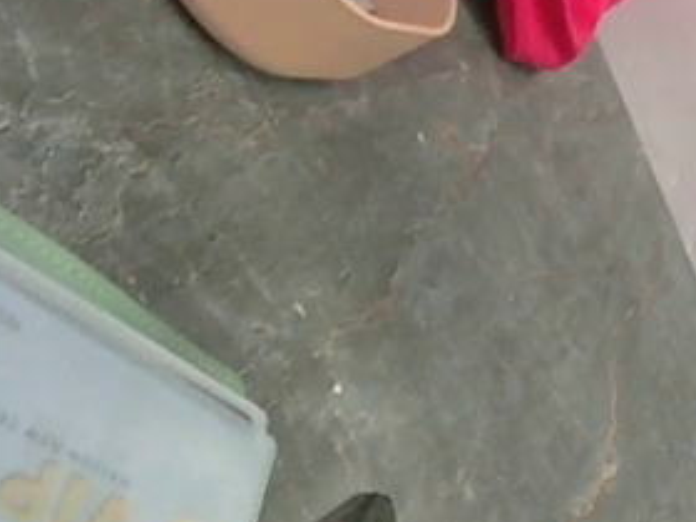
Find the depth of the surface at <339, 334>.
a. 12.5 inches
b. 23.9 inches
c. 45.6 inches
a
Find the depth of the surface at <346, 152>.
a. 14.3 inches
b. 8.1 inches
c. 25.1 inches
a
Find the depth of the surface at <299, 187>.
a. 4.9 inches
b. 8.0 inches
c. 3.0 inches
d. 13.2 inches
d
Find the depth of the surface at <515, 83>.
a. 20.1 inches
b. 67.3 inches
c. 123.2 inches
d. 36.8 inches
a
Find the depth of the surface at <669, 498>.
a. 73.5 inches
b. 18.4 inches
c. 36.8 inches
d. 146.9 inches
b
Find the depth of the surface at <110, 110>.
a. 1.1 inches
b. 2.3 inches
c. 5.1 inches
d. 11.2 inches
d
